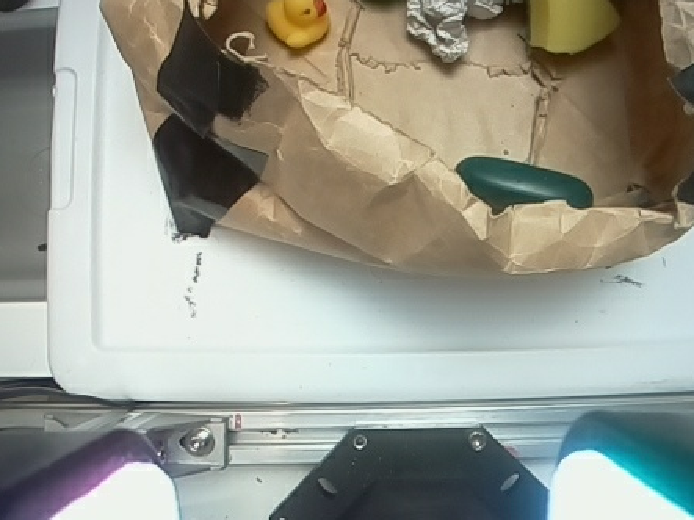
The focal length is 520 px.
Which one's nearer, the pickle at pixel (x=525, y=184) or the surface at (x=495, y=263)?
That would be the surface at (x=495, y=263).

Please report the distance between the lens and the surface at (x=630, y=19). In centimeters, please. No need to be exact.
27 centimeters from the camera.

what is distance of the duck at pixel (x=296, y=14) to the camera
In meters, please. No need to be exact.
About 0.27 meters.

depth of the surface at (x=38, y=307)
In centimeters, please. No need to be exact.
Its depth is about 29 centimeters.

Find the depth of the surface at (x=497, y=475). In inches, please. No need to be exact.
That's 10 inches.

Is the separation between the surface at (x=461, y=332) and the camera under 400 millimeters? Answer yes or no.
yes

